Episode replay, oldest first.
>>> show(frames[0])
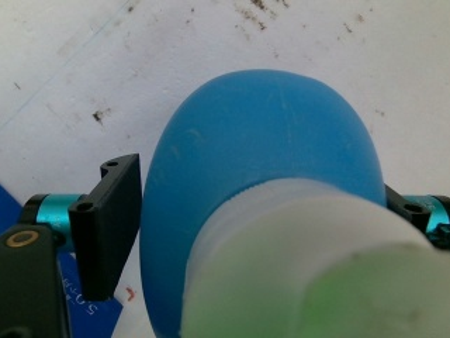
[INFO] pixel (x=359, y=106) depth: 22.6 centimetres
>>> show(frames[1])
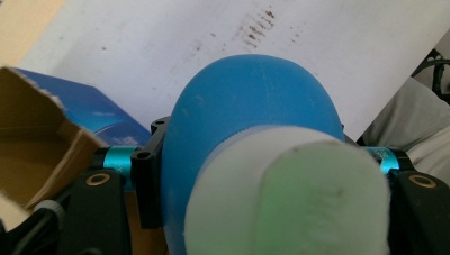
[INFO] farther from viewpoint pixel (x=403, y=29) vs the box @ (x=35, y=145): Pixel (x=403, y=29)
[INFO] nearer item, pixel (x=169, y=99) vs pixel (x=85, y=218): Pixel (x=85, y=218)
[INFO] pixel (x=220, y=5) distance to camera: 38.3 centimetres
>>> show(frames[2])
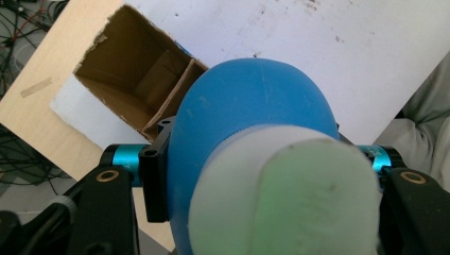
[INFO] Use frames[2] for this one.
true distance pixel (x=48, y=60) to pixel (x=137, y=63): 20.1 centimetres
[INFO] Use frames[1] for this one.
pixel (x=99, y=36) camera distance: 38.3 centimetres
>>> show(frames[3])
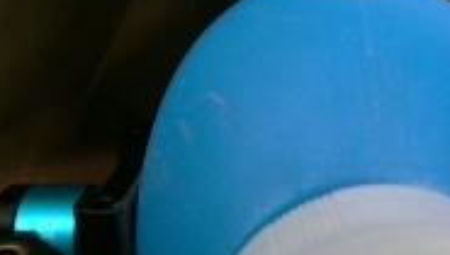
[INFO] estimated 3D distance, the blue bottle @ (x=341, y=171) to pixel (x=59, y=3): 11.0 centimetres
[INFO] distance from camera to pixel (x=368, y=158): 7.5 centimetres
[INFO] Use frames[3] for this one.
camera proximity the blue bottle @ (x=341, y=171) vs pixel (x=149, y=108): The blue bottle @ (x=341, y=171)
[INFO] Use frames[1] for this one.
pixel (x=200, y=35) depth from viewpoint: 38.6 centimetres
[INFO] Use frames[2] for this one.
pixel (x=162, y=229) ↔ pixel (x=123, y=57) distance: 30.3 centimetres
